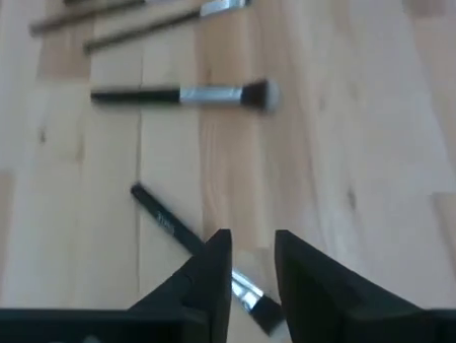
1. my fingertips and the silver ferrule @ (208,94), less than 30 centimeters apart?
Yes.
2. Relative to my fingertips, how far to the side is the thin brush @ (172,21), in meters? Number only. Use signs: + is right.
-0.052
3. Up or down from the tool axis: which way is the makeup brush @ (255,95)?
up
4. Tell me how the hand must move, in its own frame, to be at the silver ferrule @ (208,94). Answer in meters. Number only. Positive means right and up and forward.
[-0.021, 0.032, 0.159]
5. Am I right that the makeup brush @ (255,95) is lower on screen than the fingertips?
No.
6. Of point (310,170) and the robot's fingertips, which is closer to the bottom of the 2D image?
The robot's fingertips.
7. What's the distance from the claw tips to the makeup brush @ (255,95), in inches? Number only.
6.2
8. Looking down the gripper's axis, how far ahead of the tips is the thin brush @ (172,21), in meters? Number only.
0.214
